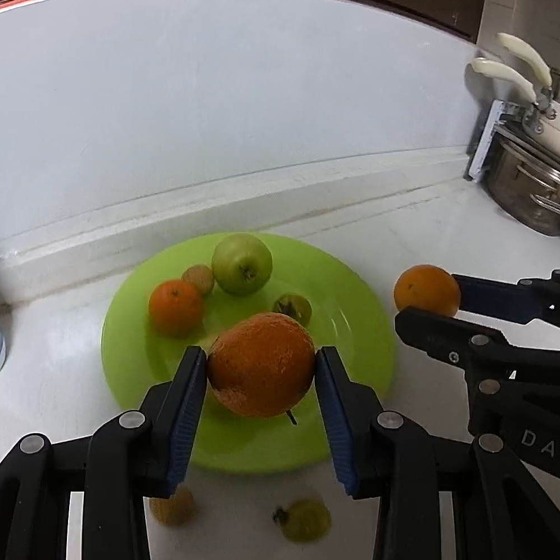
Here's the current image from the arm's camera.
Question: Quick one: in the image, is the large orange at <261, 364> right of the green plate at <353, 335> or left of it?
Answer: left

Question: Does the green apple measure narrower than 2.6 centimetres?
Answer: no

Question: The large orange at <261, 364> is the goal; which way does the green plate at <353, 335> move relative to the camera: farther or closer?
Answer: closer

Question: Is the green plate at <353, 335> sitting left or right of the green apple in the photo?
Answer: right

Question: hey, quick one: if someone slid the large orange at <261, 364> over to the green apple, would it be getting closer to the camera or farther from it?
Answer: farther

Question: As seen in the frame, should the green apple be carried up or down to reach the large orange at <261, 364>?
Answer: down

